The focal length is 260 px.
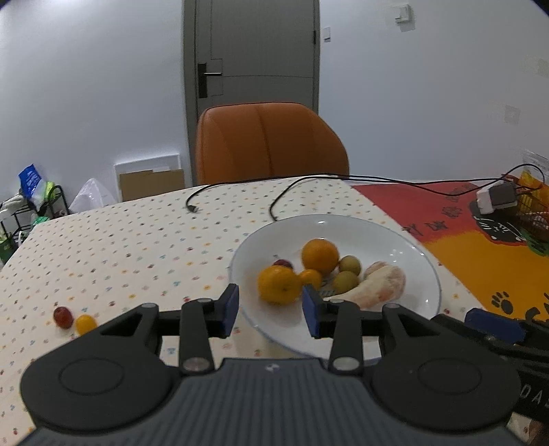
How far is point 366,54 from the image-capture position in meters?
1.004

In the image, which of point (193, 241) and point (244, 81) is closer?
point (193, 241)

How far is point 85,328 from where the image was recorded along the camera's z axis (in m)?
0.184

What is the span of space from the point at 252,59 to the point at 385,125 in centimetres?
93.7

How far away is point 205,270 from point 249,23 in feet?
5.394

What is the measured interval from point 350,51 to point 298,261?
1.377m

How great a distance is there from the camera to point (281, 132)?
692mm

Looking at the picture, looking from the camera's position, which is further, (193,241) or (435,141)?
(435,141)

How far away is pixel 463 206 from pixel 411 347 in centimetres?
57.0

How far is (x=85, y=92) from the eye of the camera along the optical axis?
1124mm

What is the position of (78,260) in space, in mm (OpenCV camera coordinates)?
(-283, 46, 293)

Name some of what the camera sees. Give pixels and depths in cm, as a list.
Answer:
- orange chair (271, 144): 69.1 cm
- small orange fruit (311, 277): 24.2 cm
- red fruit (62, 316): 18.9 cm
- dotted tablecloth (120, 247): 32.4 cm
- large orange (279, 285): 22.0 cm
- white plate (405, 240): 27.2 cm

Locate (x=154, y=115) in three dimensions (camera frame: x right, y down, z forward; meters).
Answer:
(-0.740, -0.722, 1.371)

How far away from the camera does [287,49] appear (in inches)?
54.10

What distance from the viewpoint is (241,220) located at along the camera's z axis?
1.270 ft

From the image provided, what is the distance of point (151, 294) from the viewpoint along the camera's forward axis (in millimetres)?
251

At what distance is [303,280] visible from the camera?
0.786 feet

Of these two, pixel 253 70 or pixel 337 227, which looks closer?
pixel 337 227
